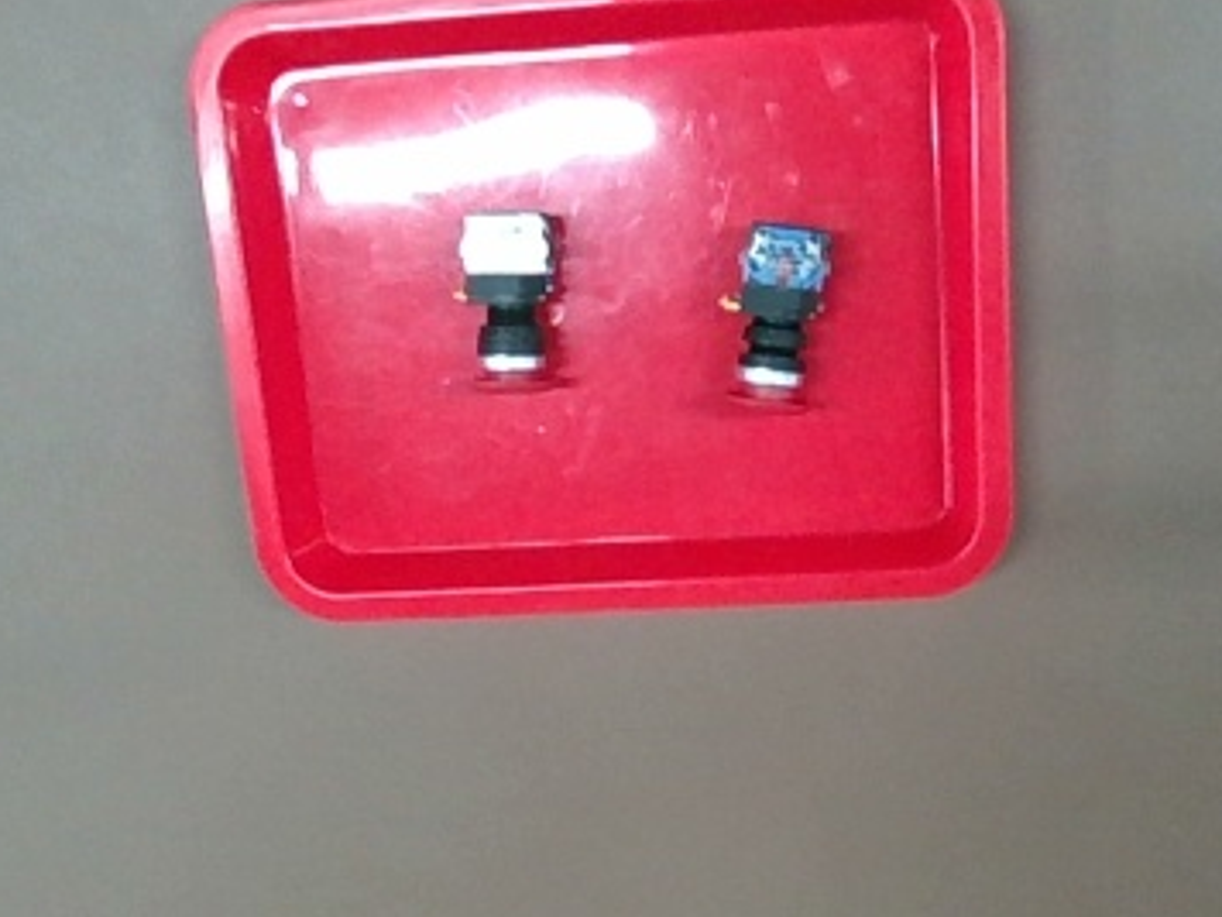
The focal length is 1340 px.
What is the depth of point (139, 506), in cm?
62.2
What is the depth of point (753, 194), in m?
0.57
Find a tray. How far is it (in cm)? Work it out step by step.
Position in the image: (664, 108)
Edge pixels: (224, 323), (1008, 263)
Apparent size = √((1008 - 224)² + (323 - 263)²) = 786 px
Real size ≈ 33.3 cm
Distance from the camera = focal length · real size / apparent size = 1340 · 33.3 / 786 = 56.8 cm
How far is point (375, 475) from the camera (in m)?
0.61
